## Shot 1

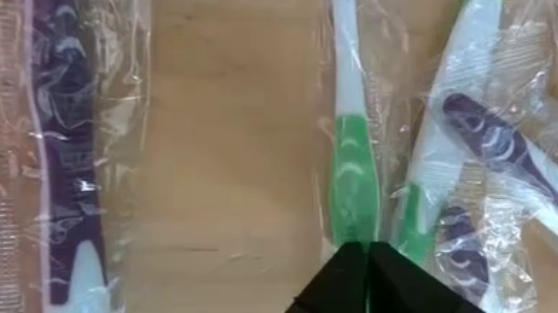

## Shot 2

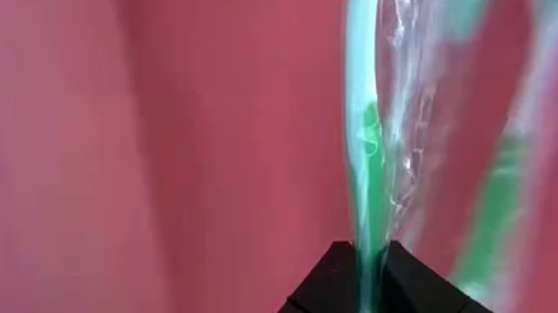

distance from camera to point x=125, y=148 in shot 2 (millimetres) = 181
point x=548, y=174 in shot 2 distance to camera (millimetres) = 138
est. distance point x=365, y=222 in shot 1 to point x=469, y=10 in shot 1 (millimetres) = 60
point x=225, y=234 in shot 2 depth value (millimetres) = 177
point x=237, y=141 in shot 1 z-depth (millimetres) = 104
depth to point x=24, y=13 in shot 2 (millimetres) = 185
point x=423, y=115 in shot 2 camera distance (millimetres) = 145
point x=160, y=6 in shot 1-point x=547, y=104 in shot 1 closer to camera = point x=160, y=6 in shot 1
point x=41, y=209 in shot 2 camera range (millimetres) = 195
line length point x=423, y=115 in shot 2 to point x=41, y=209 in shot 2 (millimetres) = 153
